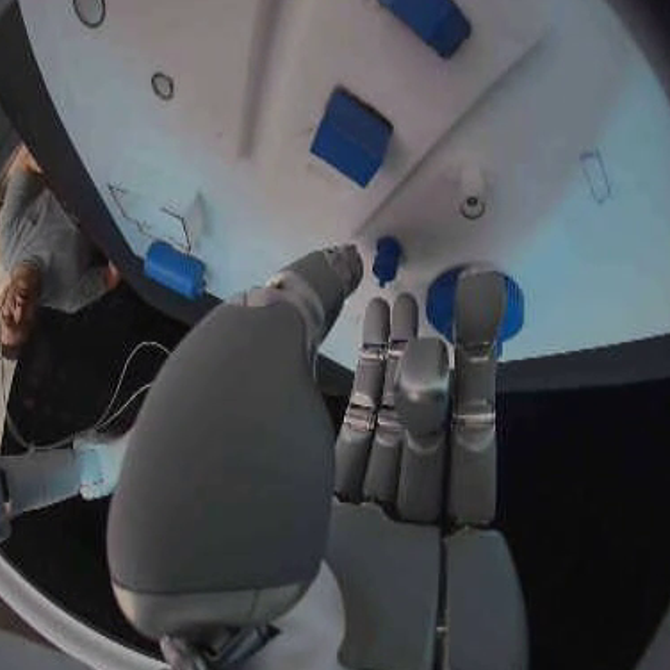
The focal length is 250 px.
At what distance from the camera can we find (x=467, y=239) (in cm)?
10.9

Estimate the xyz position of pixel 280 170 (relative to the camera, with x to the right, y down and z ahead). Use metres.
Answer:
(-0.025, -0.066, 0.108)

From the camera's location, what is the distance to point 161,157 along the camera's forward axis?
10.5 cm

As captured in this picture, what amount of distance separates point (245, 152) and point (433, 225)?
0.314 feet

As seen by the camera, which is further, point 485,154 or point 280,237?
point 280,237

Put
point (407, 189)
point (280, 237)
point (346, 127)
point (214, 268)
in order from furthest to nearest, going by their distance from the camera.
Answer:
point (214, 268) → point (280, 237) → point (407, 189) → point (346, 127)

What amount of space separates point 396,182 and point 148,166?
0.148m

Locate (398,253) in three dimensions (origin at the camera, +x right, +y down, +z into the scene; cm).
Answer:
(3.5, -3.6, 12.8)

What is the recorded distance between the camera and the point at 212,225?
165mm

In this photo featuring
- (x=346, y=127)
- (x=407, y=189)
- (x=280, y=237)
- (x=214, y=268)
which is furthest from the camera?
(x=214, y=268)

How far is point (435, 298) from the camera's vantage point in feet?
0.462

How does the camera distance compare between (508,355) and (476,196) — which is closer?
(476,196)

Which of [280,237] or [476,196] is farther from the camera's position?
[280,237]

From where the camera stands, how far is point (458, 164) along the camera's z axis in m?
0.081

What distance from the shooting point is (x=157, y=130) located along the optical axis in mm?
89

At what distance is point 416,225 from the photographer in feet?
0.377

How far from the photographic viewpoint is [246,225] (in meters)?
0.155

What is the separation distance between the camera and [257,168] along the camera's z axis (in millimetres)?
111

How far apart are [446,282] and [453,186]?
50 millimetres

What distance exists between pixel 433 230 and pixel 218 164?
117 millimetres

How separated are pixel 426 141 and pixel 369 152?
24 millimetres

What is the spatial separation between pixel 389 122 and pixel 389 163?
14mm

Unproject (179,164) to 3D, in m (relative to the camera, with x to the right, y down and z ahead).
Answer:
(-0.088, -0.083, 0.111)
